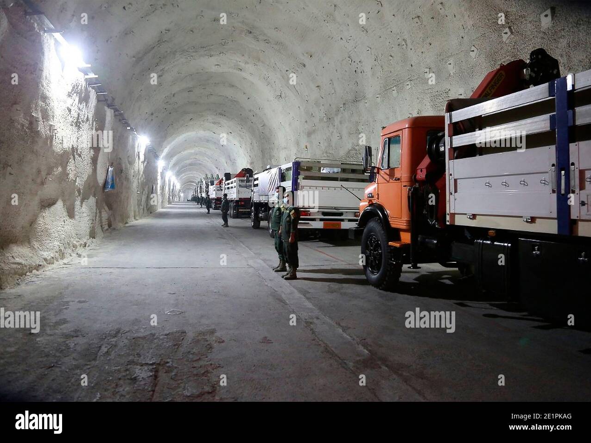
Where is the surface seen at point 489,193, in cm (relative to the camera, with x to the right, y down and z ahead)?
(215, -32, 446)

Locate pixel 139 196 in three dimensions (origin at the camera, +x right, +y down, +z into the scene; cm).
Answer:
(-942, -150, 2409)

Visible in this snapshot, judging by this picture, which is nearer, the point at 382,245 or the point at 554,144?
the point at 554,144

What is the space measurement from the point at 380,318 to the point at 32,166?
245 inches

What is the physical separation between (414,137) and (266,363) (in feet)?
13.9

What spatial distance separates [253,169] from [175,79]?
38.4ft

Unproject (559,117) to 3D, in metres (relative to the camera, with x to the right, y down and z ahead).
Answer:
(2.36, -0.92, 3.58)

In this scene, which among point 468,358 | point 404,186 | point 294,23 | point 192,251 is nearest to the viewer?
point 468,358

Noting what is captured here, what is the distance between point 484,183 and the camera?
4550 millimetres

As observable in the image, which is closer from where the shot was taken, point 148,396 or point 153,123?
point 148,396

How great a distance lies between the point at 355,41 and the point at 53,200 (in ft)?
31.2

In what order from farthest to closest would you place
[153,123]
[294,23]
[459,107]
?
[153,123]
[294,23]
[459,107]

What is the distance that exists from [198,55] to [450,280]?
14.1 m

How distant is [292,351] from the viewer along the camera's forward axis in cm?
373

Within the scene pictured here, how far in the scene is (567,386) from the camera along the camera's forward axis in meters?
3.09

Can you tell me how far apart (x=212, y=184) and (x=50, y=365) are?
39.9 meters

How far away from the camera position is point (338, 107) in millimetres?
15540

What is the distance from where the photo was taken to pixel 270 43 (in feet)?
49.4

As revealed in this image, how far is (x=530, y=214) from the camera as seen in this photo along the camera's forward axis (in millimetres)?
3905

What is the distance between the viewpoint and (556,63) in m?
5.23

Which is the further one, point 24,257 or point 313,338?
point 24,257

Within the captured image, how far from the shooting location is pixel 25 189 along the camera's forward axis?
665cm

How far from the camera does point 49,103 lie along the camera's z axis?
744cm
